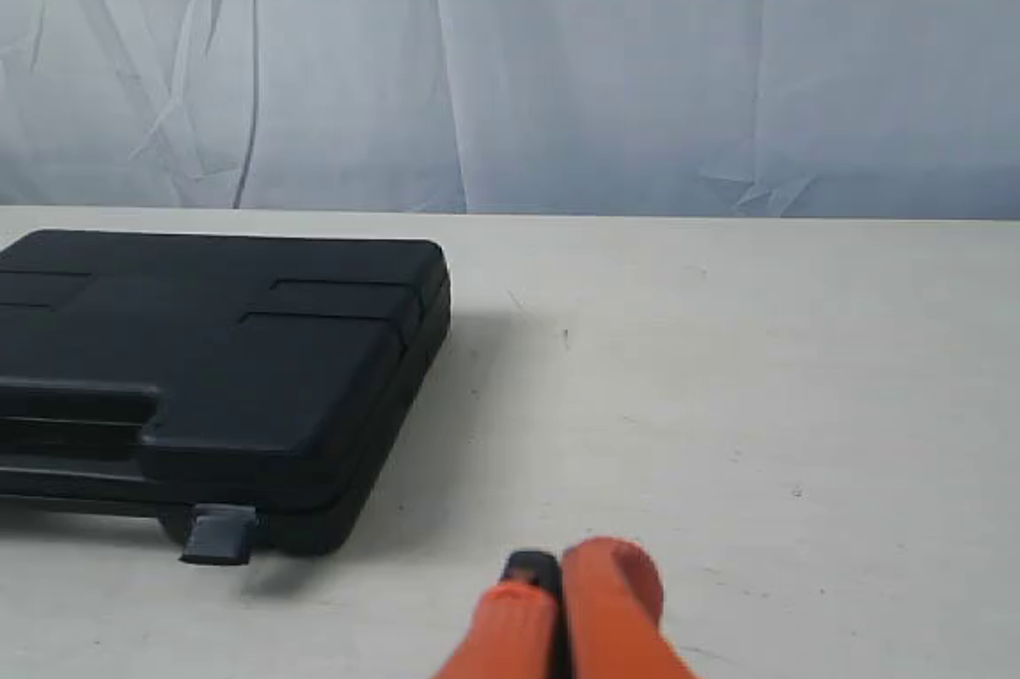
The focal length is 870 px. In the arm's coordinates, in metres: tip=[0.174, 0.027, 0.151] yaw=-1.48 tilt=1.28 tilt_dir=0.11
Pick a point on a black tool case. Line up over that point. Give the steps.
Black tool case: at (204, 382)
Spot straight below the gripper: below the image
Offset right in the image ≈ -0.170 m
Offset up in the image ≈ 0.245 m
Image right, in the arm's axes = (cos(yaw), sin(yaw)) = (cos(-1.48), sin(-1.48)) = (0.091, -0.996)
Image up, in the arm's axes = (-sin(yaw), cos(yaw)) = (0.996, 0.091)
Move = offset right · image right + offset up · image up = -0.170 · (0.091, -0.996) + 0.245 · (0.996, 0.091) = (0.229, 0.192) m
Target = tip + move = (0.174, 0.027) + (0.229, 0.192) = (0.403, 0.219) m
Distance to move = √(0.229² + 0.192²) = 0.299 m
Lined up already (within 0.02 m)? 0.299 ≥ 0.02, so no
